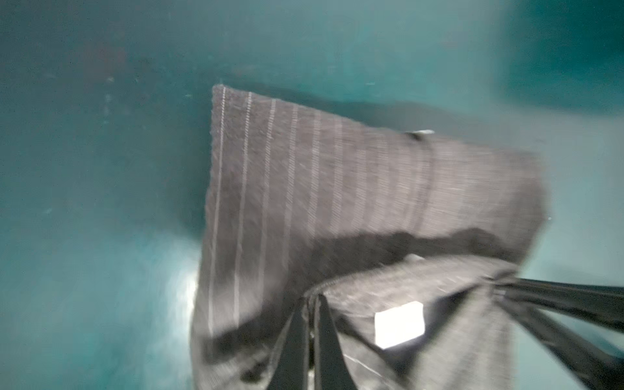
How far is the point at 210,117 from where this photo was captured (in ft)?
0.37

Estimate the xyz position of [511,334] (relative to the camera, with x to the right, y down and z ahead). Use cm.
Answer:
(14.4, 9.6, 15.6)

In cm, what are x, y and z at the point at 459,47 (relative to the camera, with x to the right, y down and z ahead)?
(10.2, -9.0, 14.8)

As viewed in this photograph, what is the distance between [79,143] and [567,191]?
370mm

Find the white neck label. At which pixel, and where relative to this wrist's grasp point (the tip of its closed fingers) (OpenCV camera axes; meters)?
(398, 324), offset (0.055, 0.025, 0.037)

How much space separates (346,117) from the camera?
13.1 centimetres

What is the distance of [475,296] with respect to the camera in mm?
148

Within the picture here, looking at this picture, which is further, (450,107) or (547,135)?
(547,135)

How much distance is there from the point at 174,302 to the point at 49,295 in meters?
0.05

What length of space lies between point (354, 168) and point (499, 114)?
5.25 inches

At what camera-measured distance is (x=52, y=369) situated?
11.0 cm

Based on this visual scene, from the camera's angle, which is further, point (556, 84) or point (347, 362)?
point (556, 84)

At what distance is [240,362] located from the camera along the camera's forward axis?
0.11m

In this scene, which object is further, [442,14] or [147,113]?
[442,14]

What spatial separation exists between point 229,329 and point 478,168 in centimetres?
18.2

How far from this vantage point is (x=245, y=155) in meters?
0.11

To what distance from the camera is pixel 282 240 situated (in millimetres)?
114

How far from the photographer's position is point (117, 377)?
0.394 ft
